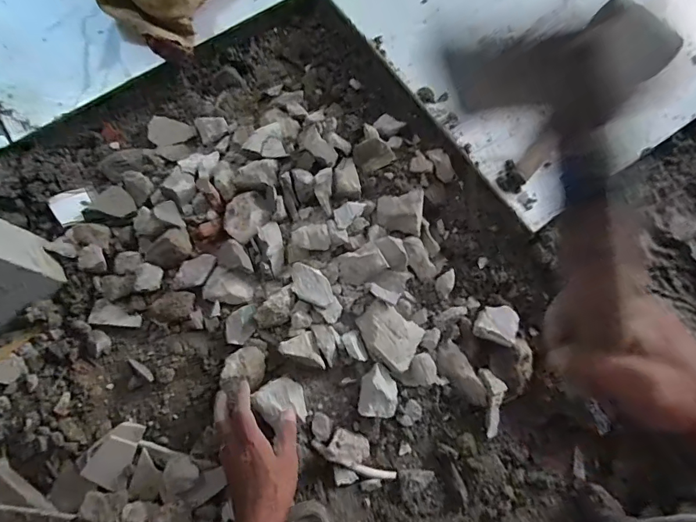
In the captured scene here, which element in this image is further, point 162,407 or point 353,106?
point 353,106

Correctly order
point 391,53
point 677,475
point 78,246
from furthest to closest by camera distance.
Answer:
point 391,53 > point 78,246 > point 677,475

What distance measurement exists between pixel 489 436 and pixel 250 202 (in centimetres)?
43.7

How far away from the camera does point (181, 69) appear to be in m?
0.628

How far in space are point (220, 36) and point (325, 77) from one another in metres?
0.170

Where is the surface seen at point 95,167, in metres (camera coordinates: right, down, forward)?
(-0.377, -0.140, 0.616)

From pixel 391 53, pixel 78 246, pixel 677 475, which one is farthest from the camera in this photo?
pixel 391 53

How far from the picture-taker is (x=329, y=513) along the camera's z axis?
495 millimetres

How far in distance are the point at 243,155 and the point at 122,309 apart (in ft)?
0.919

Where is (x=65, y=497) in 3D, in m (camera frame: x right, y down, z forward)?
(-0.345, 0.289, 0.504)

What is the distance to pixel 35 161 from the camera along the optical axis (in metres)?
0.583

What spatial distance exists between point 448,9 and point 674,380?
61.1 cm

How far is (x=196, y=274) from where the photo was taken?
56.8 centimetres

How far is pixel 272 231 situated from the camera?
58.6 centimetres

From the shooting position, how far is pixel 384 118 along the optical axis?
631mm

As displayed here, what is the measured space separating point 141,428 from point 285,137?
0.446 metres

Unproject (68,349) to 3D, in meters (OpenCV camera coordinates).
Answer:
(-0.372, 0.118, 0.549)

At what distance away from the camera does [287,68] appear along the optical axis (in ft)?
2.231

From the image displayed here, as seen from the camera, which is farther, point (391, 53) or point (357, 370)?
point (391, 53)

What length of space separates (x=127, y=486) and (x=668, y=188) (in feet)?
2.668

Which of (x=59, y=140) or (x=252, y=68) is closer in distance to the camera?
(x=59, y=140)

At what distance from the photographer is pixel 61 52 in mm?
605

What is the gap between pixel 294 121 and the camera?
64.5 cm
